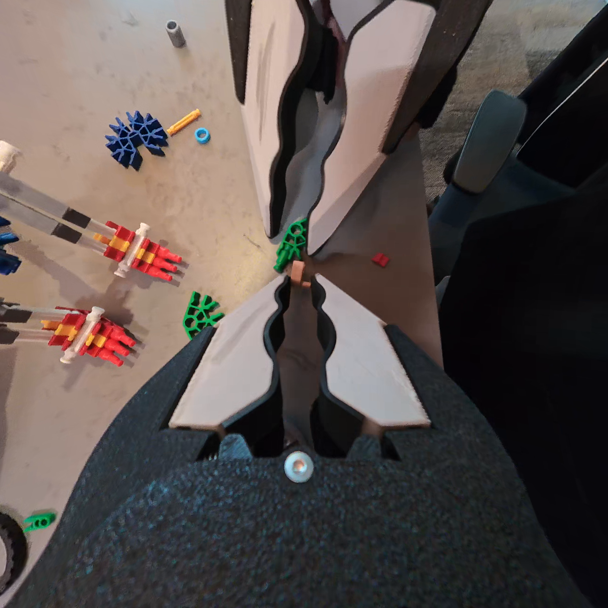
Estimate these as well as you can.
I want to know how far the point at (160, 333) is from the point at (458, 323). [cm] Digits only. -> 20.7
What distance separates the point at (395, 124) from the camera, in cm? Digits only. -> 9.9
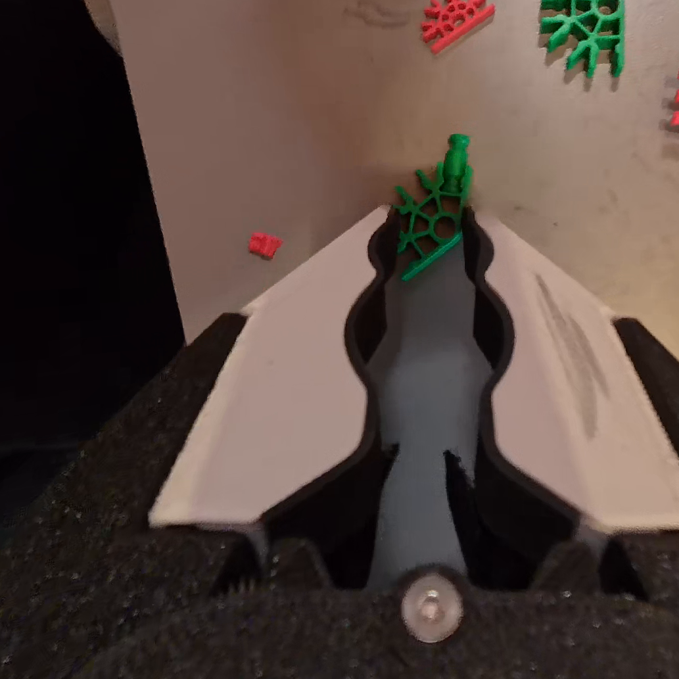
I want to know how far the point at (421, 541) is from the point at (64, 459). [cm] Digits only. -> 18.1
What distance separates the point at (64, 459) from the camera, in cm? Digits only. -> 27.0
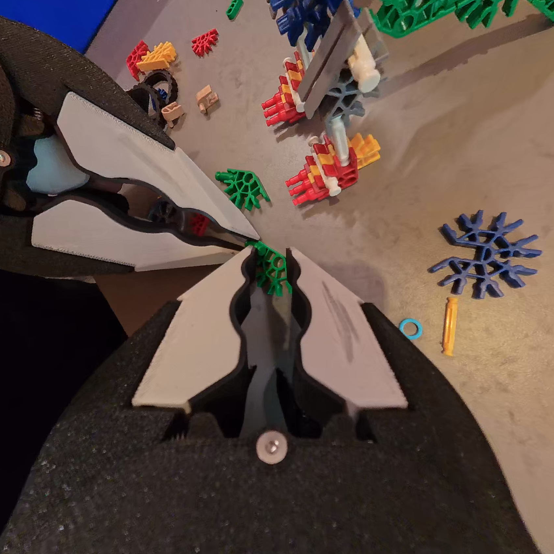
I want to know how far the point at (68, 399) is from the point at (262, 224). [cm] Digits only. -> 18.7
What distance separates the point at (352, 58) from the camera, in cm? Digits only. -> 8.0
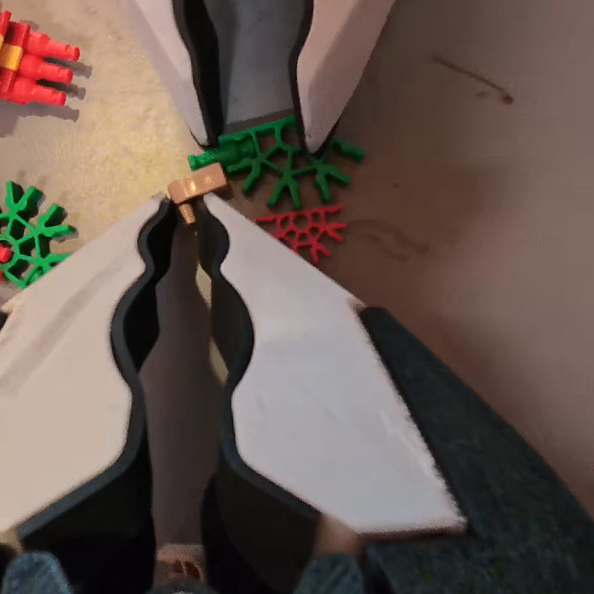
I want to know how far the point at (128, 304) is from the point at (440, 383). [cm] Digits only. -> 5.0
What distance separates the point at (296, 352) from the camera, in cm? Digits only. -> 8.9
